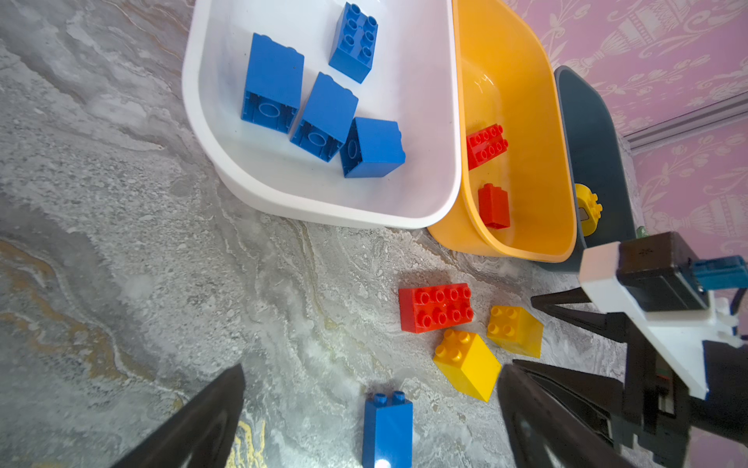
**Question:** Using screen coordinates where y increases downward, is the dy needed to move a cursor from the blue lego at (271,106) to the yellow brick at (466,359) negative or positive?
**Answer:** Positive

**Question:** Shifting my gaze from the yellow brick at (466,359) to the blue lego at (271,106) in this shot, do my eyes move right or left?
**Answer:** Left

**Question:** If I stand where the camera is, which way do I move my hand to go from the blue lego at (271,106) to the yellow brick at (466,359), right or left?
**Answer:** Right

